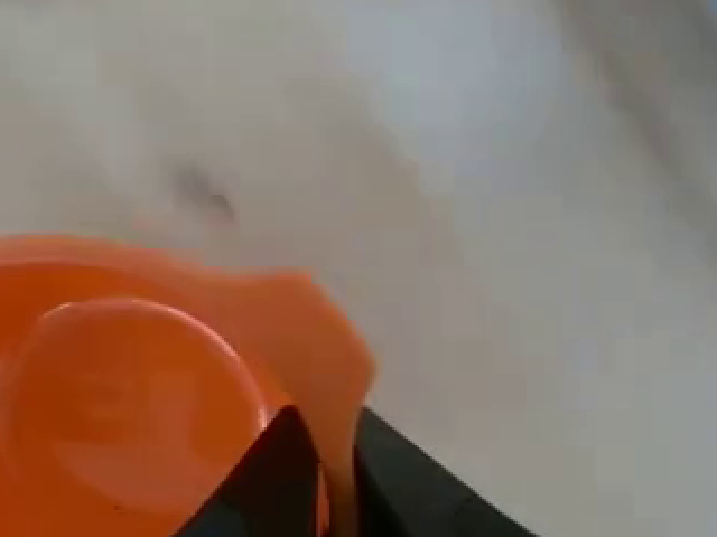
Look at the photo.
Query: The spot at pixel column 234, row 101 or the spot at pixel column 77, row 517: which one is farther away from the camera?
Result: The farther one is the spot at pixel column 234, row 101.
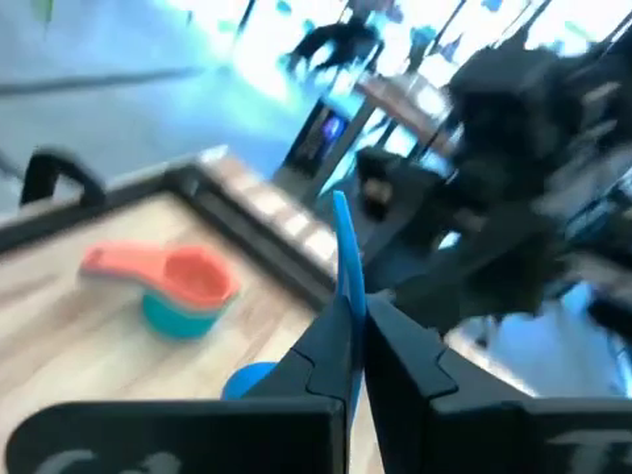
Query: The spot at pixel column 208, row 132 or the spot at pixel column 229, row 456: which one is farther away from the camera?
Result: The farther one is the spot at pixel column 208, row 132.
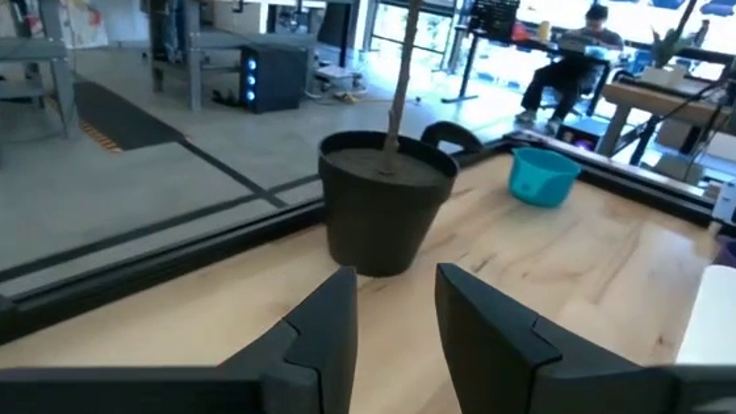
Query: The spot at pixel column 617, row 171 or the spot at pixel column 191, row 5: which one is farther away from the camera?
Result: The farther one is the spot at pixel column 191, row 5.
